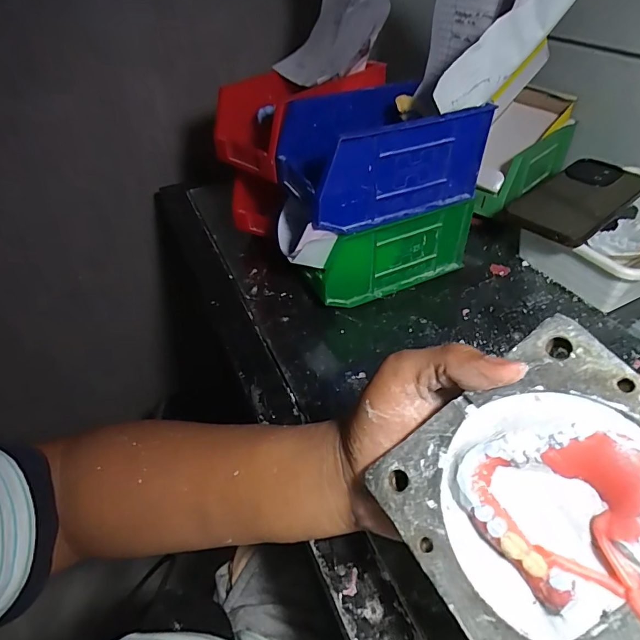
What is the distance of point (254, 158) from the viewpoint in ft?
1.410

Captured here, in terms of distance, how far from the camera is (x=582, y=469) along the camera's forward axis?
18.9cm

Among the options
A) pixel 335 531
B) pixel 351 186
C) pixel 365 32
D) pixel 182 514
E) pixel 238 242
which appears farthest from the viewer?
pixel 238 242

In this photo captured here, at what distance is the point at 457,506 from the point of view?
0.682ft

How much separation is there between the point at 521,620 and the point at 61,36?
0.737 meters

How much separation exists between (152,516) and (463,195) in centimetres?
37.0

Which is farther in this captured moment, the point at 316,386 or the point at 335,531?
the point at 316,386

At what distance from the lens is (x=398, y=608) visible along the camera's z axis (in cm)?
26.0

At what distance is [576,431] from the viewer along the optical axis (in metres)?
0.191

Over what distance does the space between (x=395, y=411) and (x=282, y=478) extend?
8.7 cm

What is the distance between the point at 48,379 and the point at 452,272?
82.1cm

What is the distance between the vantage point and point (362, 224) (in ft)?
1.262

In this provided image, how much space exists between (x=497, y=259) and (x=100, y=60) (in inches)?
23.35

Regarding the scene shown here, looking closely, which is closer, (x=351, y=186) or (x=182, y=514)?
(x=182, y=514)

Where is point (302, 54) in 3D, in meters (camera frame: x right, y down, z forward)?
(-0.018, -0.281, 0.460)

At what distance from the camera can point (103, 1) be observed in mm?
485

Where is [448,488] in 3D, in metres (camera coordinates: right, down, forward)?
(0.061, 0.080, 0.209)

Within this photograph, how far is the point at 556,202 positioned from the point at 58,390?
93.3 centimetres

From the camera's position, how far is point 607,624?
16.8cm

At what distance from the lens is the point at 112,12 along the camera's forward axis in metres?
0.508

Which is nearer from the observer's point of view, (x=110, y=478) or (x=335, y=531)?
(x=335, y=531)

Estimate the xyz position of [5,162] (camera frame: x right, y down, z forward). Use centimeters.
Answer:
(-49.6, -24.9, 69.0)

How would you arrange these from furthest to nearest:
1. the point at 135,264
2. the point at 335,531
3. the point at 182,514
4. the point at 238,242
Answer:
1. the point at 135,264
2. the point at 238,242
3. the point at 182,514
4. the point at 335,531
